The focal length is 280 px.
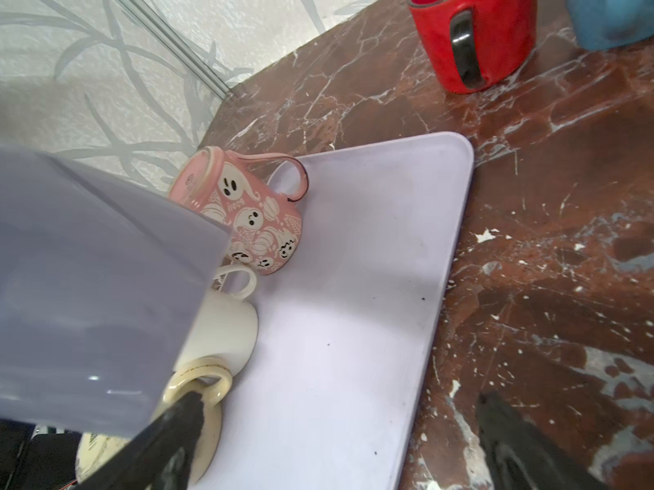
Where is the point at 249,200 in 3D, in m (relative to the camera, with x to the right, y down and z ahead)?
(-0.074, -0.039, 0.268)

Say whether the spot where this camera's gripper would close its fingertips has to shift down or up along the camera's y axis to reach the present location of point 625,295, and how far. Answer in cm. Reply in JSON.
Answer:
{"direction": "up", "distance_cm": 2.6}

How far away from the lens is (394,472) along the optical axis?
6.58 inches

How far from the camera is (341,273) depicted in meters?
0.260

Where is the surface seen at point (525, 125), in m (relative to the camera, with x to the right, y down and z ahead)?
(0.155, -0.087, 0.210)

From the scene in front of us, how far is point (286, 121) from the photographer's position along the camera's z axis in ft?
1.551

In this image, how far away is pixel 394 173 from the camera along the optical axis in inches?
10.62

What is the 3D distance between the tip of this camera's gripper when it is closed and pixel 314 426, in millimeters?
146

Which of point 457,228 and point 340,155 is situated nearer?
point 457,228

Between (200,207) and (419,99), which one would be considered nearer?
(200,207)

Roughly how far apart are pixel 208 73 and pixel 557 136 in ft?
2.806

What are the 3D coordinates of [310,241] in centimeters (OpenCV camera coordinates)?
(-1.7, -0.4, 30.7)

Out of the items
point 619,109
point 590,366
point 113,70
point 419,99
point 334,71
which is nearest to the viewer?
point 590,366

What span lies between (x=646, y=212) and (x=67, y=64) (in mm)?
923

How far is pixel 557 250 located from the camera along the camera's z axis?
6.53 inches

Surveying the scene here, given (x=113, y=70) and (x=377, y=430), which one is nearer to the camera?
(x=377, y=430)

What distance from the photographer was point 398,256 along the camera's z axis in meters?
0.230

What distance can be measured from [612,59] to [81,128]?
34.22 inches

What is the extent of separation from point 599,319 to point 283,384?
8.98 inches

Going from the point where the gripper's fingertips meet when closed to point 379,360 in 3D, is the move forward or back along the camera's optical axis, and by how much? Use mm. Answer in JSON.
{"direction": "forward", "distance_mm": 109}

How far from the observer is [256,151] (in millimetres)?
495

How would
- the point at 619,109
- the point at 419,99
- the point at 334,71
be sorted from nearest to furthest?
the point at 619,109 < the point at 419,99 < the point at 334,71

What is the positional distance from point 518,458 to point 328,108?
1.354 ft

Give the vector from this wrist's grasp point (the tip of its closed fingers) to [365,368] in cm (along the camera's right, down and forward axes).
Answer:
(2.7, 3.6, 11.4)

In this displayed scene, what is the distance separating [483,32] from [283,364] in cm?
30.4

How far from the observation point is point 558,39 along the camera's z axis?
8.80 inches

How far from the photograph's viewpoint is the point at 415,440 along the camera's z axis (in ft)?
0.560
